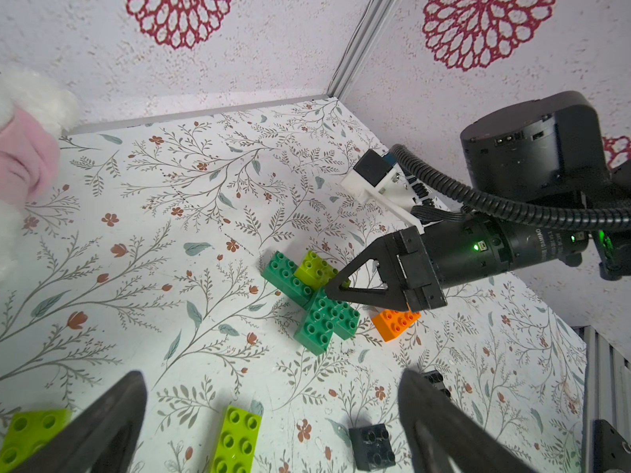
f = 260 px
camera-to-pixel (148, 121) minus camera-to-pixel (449, 419)?
Answer: 30.3 centimetres
Measure how far pixel (530, 72) and pixel (148, 121) are from each other.
Answer: 67.9 centimetres
Please tell me the depth of pixel (114, 86) as seen from the camera.
Answer: 34.4 centimetres
